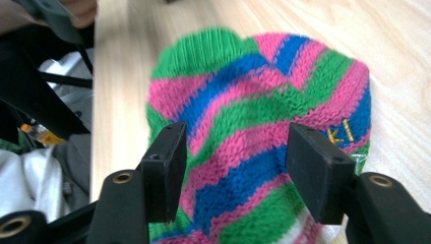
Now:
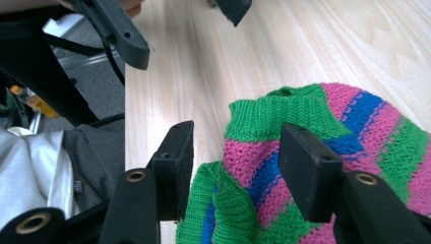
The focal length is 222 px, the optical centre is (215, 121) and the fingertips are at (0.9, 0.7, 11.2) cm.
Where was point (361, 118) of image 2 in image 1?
[289, 56]
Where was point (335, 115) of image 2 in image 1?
[267, 59]
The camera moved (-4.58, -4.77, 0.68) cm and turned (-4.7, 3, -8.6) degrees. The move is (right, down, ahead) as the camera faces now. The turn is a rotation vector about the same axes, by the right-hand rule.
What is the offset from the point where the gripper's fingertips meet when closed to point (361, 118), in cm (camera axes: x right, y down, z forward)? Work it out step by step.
Same point in image 1: (289, 56)
Lens distortion: small
Corrected for the turn = (289, 56) rotated by (4.7, -3, 8.6) degrees = (288, 48)
Disparity in x = 288 - 361 = -73 px
Pixels from centre = 288 - 215 = 73 px
Depth = (focal length * move right - pixels from centre * move ahead) / disparity = (222 * (-4.58) - 73 * 0.68) / (-73) = (-1016.76 - 49.64) / (-73) = -1066.4 / (-73) = 14.6 cm
Right of the camera = (x - centre x) * depth / focal length = (361 - 215) * 14.6 / 222 = 9.6 cm
Down from the camera = (y - centre y) * depth / focal length = (118 - 121) * 14.6 / 222 = -0.2 cm
Offset = (right, down, depth) - fingertips = (9.6, -0.2, 14.6) - (0.9, 0.7, 11.2) = (8.7, -0.9, 3.4) cm
Between the fingers? no
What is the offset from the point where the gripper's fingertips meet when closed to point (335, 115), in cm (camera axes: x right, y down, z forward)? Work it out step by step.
Same point in image 1: (267, 59)
Lens distortion: small
Corrected for the turn = (267, 59) rotated by (4.7, -3, 8.6) degrees = (266, 48)
Disparity in x = 266 - 335 = -69 px
Pixels from centre = 266 - 215 = 51 px
Depth = (focal length * move right - pixels from centre * move ahead) / disparity = (222 * (-4.58) - 51 * 0.68) / (-69) = (-1016.76 - 34.68) / (-69) = -1051.44 / (-69) = 15.2 cm
Right of the camera = (x - centre x) * depth / focal length = (335 - 215) * 15.2 / 222 = 8.2 cm
Down from the camera = (y - centre y) * depth / focal length = (115 - 121) * 15.2 / 222 = -0.4 cm
Offset = (right, down, depth) - fingertips = (8.2, -0.4, 15.2) - (0.9, 0.7, 11.2) = (7.3, -1.1, 4.0) cm
Between the fingers? no
